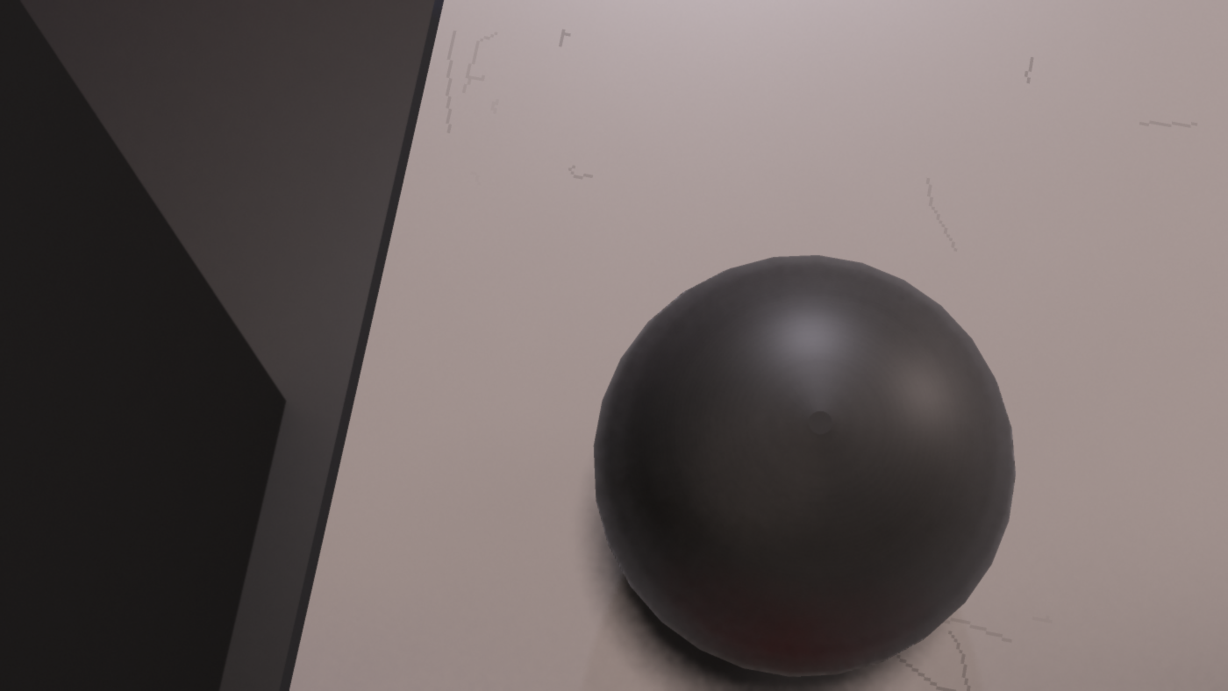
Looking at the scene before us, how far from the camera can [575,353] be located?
0.407 meters

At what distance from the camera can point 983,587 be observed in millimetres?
398

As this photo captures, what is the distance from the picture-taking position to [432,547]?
399 mm

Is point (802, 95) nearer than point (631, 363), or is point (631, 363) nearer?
point (631, 363)

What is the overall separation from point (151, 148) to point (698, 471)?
1108 millimetres

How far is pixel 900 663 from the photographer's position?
0.395 m

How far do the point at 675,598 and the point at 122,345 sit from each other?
2.143ft

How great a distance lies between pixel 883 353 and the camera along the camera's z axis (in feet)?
1.123

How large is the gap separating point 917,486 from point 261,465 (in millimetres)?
1018

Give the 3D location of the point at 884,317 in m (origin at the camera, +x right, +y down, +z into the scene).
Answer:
(0.041, -0.004, 0.347)

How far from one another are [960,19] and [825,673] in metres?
0.129

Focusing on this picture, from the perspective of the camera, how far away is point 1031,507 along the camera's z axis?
401 mm

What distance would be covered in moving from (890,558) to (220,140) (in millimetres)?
1109

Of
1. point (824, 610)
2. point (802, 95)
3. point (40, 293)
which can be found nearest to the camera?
point (824, 610)

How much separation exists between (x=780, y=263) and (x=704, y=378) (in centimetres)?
2.7

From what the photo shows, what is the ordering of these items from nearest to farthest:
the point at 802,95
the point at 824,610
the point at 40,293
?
1. the point at 824,610
2. the point at 802,95
3. the point at 40,293

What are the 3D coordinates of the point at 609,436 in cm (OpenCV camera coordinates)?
(-0.1, 1.4, 35.7)

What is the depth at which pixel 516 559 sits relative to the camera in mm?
399

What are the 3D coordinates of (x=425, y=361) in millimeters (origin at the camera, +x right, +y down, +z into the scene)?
(-33, 3, 407)

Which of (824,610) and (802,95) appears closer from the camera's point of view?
(824,610)

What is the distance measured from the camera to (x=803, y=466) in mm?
335

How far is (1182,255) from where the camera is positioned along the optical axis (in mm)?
411

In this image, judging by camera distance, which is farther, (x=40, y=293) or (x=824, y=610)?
(x=40, y=293)
